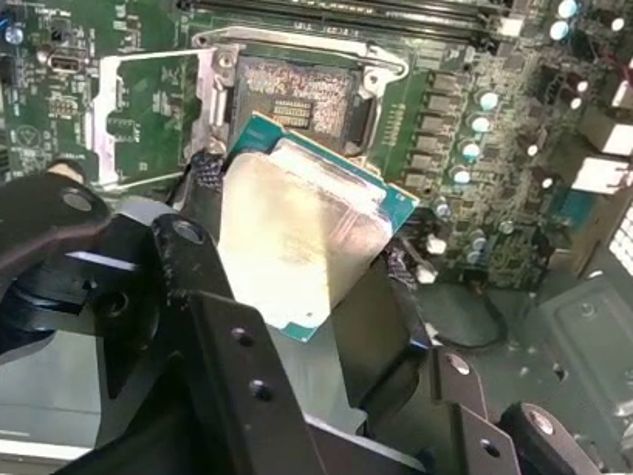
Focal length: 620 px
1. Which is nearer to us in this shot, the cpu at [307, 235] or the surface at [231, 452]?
the surface at [231, 452]
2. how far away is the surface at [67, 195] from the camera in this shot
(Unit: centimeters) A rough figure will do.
approx. 10 centimeters
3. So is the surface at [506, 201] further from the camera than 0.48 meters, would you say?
no
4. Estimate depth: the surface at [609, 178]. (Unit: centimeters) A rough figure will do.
approx. 31 centimeters
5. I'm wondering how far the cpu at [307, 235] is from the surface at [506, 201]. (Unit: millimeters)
approx. 228 millimeters
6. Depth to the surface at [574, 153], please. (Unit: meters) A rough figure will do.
approx. 0.31 meters
